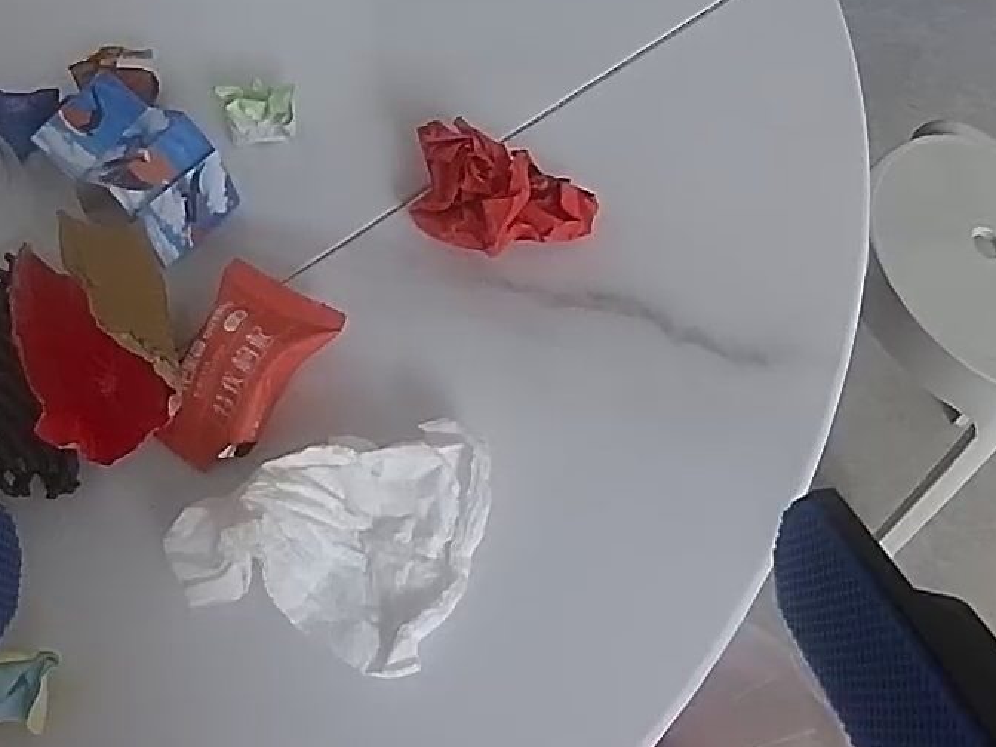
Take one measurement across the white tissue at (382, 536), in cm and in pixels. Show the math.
Real size ≈ 8.5 cm
Edge pixels: (247, 482), (468, 571)
Apparent size = √((468 - 247)² + (571 - 482)²) = 238 px
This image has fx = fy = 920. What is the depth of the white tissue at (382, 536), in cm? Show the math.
Distance from the camera = focal length · real size / apparent size = 920 · 8.5 / 238 = 32.9 cm
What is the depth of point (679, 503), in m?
0.323
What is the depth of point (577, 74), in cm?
44.5
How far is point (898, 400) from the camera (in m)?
1.107
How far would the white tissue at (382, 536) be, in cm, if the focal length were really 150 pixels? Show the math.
Distance from the camera = focal length · real size / apparent size = 150 · 8.5 / 238 = 5.4 cm
